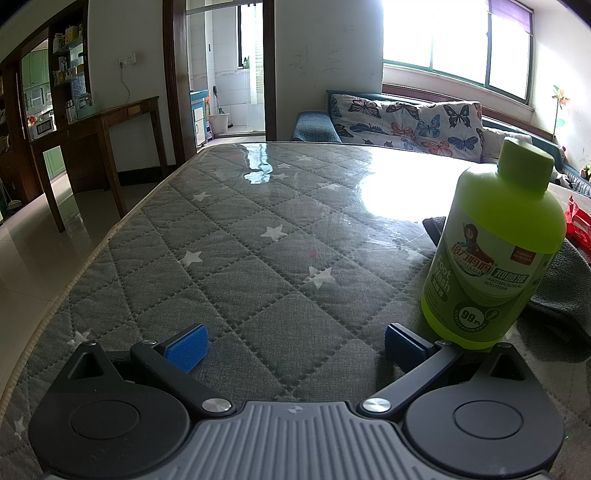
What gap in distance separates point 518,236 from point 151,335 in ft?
0.673

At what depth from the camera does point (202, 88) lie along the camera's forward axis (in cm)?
345.9

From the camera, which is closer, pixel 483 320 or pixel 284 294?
pixel 483 320

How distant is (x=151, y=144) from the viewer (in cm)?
200.7

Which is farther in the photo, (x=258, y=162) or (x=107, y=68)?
(x=107, y=68)

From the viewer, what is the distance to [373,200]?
0.997ft

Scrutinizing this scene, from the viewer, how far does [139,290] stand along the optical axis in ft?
0.602

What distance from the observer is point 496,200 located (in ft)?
0.306

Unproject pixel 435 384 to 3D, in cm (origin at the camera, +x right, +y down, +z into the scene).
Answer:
(4.4, 3.9, 7.3)

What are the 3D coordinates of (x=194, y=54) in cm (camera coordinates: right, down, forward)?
(-153.3, -312.5, 309.2)

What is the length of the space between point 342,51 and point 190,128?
4.679 ft

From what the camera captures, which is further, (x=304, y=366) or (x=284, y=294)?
(x=284, y=294)

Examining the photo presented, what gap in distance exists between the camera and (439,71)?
205.8 centimetres

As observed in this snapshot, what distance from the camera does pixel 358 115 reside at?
1.591m

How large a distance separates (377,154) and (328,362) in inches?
16.70

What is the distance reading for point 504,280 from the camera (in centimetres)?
10.1

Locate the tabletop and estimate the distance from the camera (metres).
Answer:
[259,229], 0.250 metres

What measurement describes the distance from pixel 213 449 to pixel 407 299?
0.164 metres
